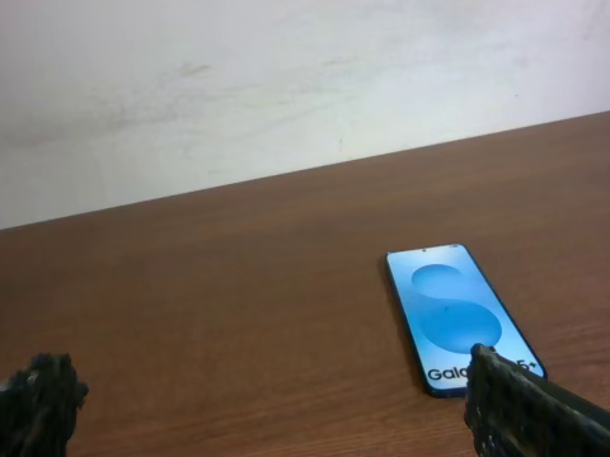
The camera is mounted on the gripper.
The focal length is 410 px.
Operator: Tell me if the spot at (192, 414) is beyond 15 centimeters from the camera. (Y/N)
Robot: Y
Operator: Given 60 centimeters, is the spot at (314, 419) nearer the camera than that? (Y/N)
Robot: Y
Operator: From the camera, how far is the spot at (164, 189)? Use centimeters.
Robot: 61.7
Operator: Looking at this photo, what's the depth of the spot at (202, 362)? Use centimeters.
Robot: 32.7
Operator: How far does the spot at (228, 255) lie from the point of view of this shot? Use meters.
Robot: 0.458
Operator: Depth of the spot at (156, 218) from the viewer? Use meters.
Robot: 0.559
